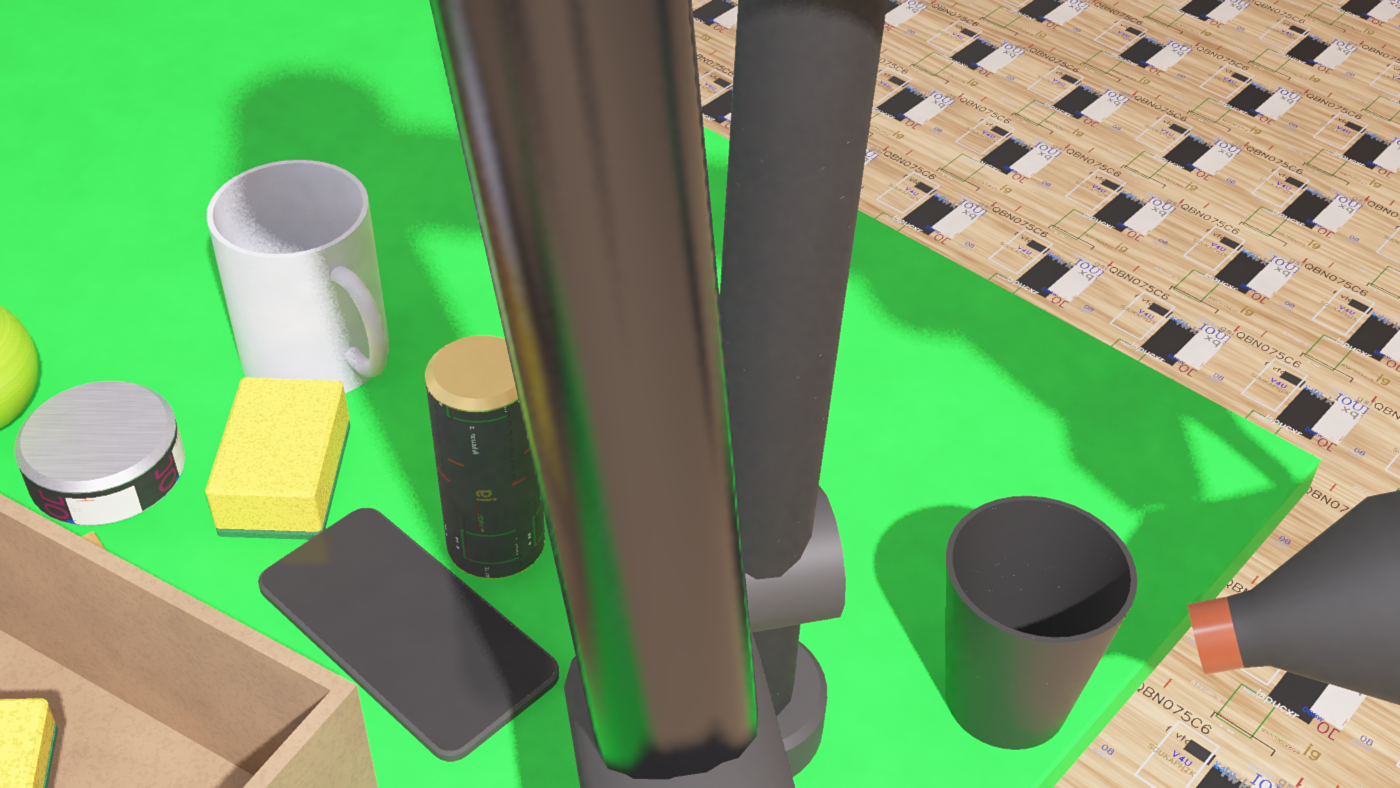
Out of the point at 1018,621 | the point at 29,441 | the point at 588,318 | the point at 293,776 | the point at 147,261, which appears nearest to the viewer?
the point at 588,318

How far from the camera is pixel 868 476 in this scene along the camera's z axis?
3.064ft

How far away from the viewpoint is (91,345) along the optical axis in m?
0.996

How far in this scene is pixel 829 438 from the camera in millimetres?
955

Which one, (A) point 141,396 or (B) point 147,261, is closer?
(A) point 141,396

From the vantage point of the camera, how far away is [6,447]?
0.934 m

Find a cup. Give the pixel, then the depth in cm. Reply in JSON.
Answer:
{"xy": [1032, 592], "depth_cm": 81.8}

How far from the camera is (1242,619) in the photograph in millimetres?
666

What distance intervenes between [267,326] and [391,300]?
0.118 m

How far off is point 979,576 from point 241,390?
42.0cm

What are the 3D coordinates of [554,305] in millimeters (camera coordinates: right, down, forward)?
(-36, -22, 408)

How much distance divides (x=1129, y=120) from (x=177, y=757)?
205.0 centimetres

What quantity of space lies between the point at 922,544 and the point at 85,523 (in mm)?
454

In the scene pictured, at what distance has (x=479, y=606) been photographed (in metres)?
0.850

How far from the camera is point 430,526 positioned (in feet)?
2.950

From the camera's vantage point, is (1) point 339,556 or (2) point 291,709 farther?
(1) point 339,556

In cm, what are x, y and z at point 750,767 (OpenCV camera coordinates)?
(1.8, 13.0, 56.9)

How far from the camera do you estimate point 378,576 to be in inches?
33.96

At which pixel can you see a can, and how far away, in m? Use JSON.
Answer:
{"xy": [100, 453], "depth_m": 0.884}
